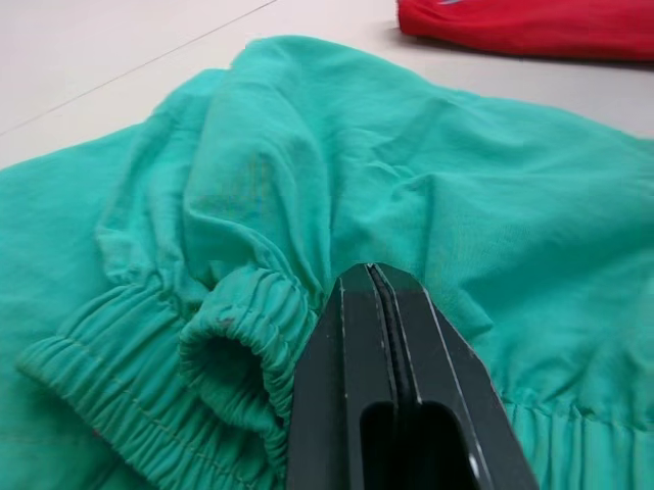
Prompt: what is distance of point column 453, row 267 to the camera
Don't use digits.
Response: ninety-four millimetres

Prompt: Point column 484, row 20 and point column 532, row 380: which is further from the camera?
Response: point column 484, row 20

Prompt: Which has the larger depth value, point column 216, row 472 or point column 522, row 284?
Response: point column 522, row 284

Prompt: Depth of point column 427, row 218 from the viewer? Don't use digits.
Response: one hundred seven millimetres

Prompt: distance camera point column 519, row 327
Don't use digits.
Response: ninety-one millimetres

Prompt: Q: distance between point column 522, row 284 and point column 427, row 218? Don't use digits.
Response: twenty-eight millimetres

